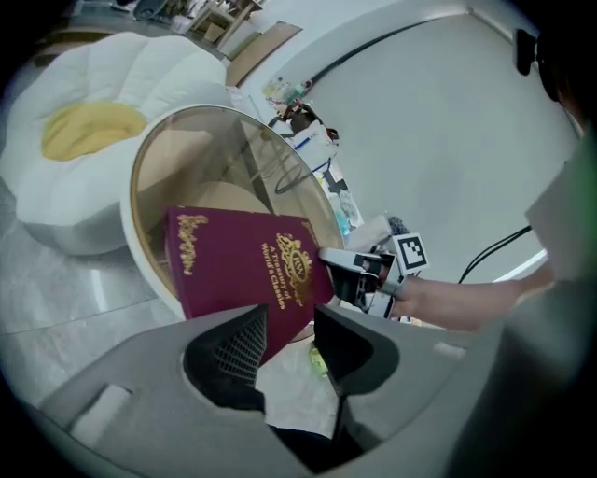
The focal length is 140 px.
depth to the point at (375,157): 66.7 cm.
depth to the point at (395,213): 64.2 cm.
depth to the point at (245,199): 56.7 cm.
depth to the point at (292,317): 15.3 cm.
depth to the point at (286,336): 13.6 cm.
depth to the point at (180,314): 10.7 cm.
